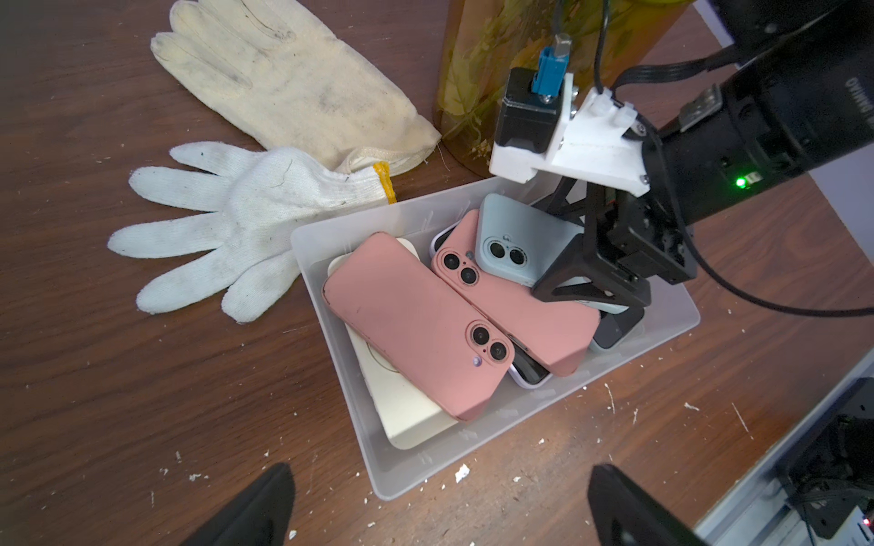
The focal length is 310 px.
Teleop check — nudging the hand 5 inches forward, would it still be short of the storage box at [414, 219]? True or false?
True.
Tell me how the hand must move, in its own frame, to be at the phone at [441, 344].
Right 0.004 meters, down 0.055 meters and forward 0.131 meters.
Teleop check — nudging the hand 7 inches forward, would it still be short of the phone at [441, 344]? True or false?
False.
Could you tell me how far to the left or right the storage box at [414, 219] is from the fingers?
Left 0.020 meters.
